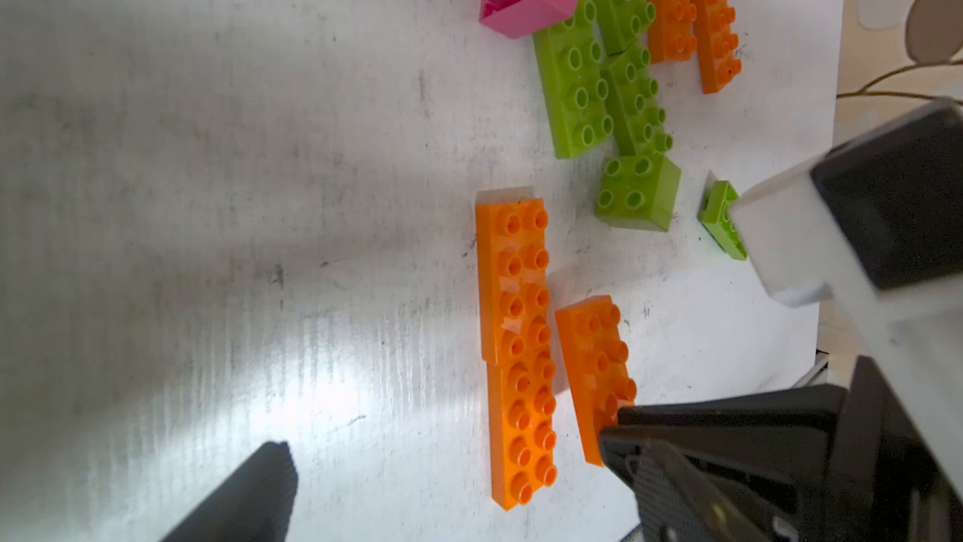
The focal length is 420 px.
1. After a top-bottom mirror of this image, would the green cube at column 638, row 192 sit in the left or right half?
right
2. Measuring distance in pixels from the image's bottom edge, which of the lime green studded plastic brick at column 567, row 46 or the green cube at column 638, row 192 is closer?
the green cube
